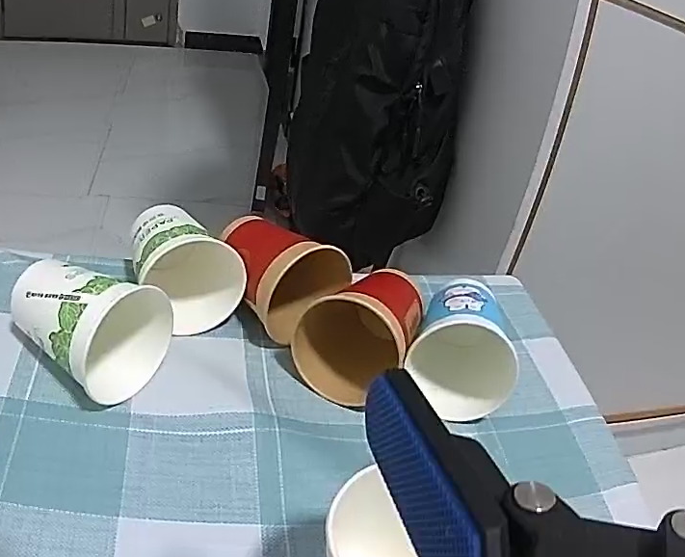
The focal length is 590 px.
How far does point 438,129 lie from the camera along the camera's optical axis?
0.641m

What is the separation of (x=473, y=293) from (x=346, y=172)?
1.068 ft

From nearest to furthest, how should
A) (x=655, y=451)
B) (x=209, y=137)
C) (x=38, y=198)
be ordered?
(x=655, y=451) < (x=38, y=198) < (x=209, y=137)

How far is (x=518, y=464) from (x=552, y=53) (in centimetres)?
35.3

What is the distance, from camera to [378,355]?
38.1cm

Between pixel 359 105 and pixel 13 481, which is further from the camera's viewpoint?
pixel 359 105

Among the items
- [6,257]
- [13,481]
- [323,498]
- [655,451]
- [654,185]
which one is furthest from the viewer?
[655,451]

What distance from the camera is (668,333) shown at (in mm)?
743

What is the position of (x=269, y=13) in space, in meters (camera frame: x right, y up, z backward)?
(-0.278, 1.162, -2.424)

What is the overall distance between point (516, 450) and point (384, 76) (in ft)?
1.310

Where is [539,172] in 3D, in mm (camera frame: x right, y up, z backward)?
(190, 93, -537)

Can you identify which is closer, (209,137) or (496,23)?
(496,23)

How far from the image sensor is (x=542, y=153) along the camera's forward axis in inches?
20.72

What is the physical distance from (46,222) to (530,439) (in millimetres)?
1091

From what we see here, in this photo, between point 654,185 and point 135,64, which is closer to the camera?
point 654,185

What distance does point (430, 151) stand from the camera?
0.653 m

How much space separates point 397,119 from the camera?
0.621 m

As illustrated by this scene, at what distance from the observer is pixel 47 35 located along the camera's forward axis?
7.259ft

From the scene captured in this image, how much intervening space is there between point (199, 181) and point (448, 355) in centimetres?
117.0

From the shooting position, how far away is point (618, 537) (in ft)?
0.256

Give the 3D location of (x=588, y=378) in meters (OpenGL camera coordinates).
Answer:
(0.339, -0.135, -0.750)

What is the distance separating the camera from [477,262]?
636mm

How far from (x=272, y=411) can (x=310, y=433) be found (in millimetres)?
25
